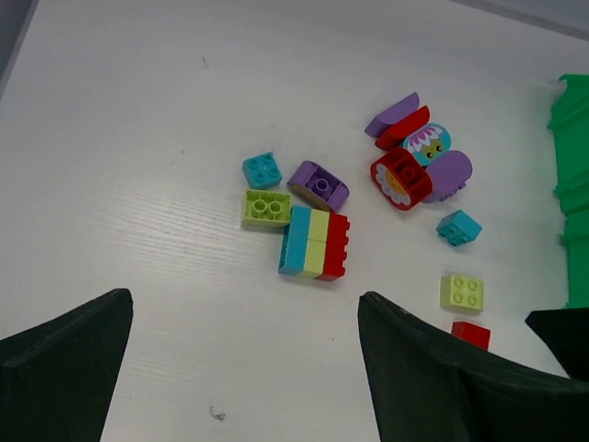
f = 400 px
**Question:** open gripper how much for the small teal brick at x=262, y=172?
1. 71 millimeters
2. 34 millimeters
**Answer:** 2. 34 millimeters

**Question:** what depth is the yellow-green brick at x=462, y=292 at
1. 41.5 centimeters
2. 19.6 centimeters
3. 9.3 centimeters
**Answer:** 1. 41.5 centimeters

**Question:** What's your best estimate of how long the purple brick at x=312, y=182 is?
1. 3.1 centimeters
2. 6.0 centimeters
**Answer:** 2. 6.0 centimeters

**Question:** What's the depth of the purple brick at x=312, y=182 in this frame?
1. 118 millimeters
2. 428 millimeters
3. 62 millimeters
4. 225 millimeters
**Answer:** 2. 428 millimeters

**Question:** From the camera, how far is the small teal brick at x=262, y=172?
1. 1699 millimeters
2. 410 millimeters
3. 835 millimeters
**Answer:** 2. 410 millimeters

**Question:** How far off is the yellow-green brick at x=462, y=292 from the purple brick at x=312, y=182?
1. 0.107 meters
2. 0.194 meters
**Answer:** 2. 0.194 meters

